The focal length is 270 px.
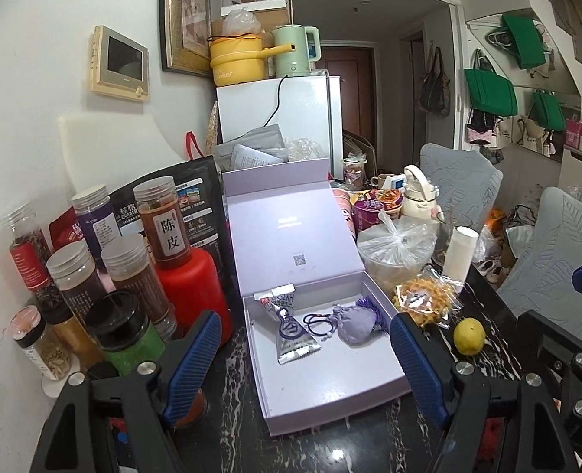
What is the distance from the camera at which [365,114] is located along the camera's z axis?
358.0 centimetres

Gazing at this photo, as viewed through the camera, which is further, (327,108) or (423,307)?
(327,108)

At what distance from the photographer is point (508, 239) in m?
1.421

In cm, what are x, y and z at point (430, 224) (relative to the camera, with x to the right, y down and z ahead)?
(26.7, -2.4, 46.1)

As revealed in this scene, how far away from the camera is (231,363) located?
1.230ft

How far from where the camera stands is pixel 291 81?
94.0 centimetres

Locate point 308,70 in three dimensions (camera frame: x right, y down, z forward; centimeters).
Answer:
(6.6, -70.1, 96.3)

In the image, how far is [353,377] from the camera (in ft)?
1.090

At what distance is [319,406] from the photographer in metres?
0.252

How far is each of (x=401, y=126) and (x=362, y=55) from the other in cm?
131.2

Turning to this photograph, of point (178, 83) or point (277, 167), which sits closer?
point (277, 167)

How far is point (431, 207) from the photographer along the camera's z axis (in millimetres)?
570

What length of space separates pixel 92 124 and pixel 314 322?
0.554m

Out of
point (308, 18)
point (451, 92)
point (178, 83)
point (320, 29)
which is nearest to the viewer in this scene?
point (178, 83)

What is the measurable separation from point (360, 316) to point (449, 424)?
0.350 meters

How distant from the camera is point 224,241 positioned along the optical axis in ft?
1.586

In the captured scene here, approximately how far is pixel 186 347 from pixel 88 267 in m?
0.242

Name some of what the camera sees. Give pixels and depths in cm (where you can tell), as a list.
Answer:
- smooth red bottle (194, 285): 34.2 cm
- matte lilac cardboard box (339, 387): 32.0 cm
- looped dark cord (320, 325)
- crinkled silver foil packet (291, 335): 37.8 cm
